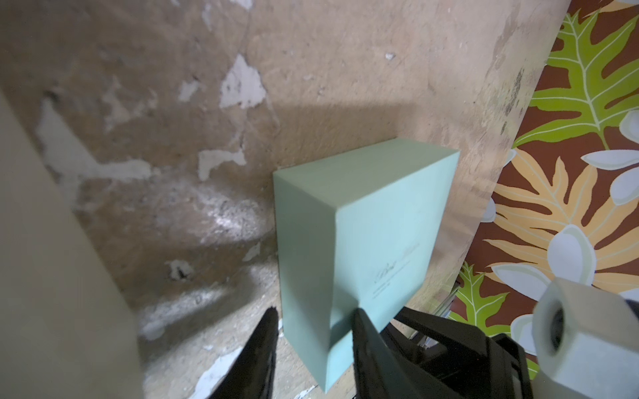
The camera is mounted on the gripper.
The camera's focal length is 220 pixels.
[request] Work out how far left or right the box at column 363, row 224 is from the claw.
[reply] right by 0.6 inches
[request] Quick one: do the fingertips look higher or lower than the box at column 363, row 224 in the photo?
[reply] lower
